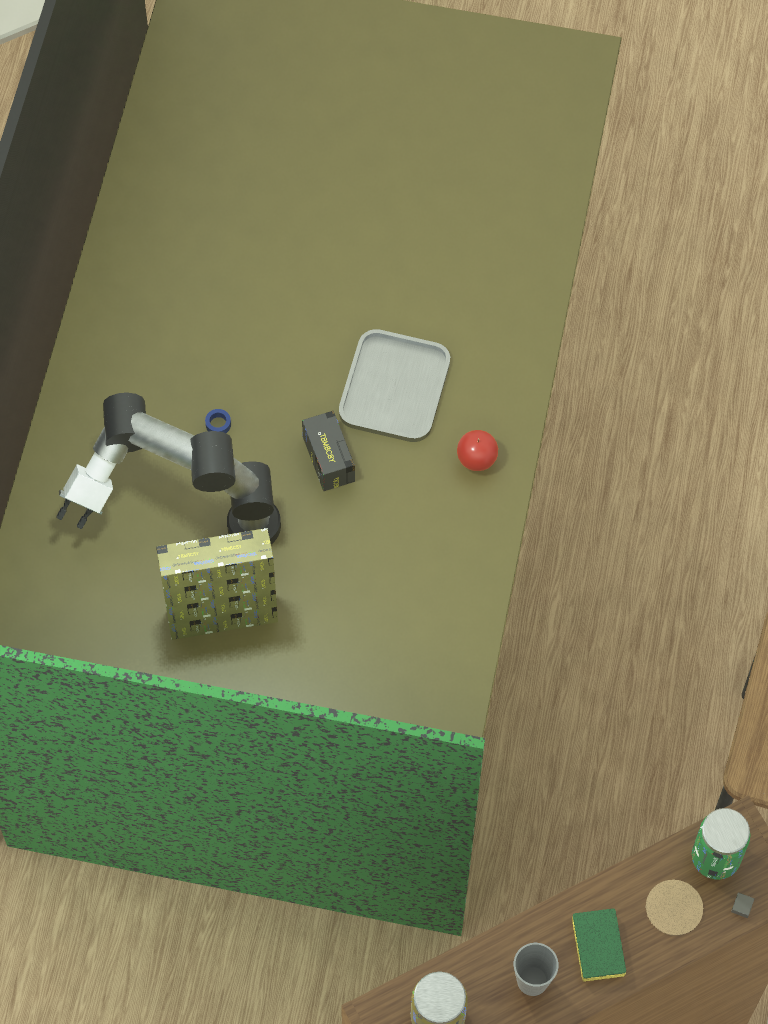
1. Estimate the distance between the camera and the box at (x=218, y=583). In metres, please. No need to be exact. Answer in a sentence.
It's about 4.6 m away.
2. i need the depth for the tray at (x=394, y=385)
In metres, please. No need to be exact. Answer in a sentence.
I'd estimate 5.0 m.
3. If I drew a straight line from the tray at (x=394, y=385) to the box at (x=218, y=583), how long would it be? In metres, please. No need to be exact. Tell me briefly.
Best guess: 0.6 m.
4. depth from camera for point (x=390, y=362)
In metres, please. No need to be exact. Answer in a sentence.
It's 5.0 m away.
5. What depth would a depth sensor at the camera report for point (x=354, y=414)? In metres, please. No need to be exact. Tell me briefly.
5.0 m or so.
6. Which is the closer of the two, point (x=555, y=416) or point (x=318, y=750)? Answer in a sentence.
It looks like point (x=318, y=750) is nearer.
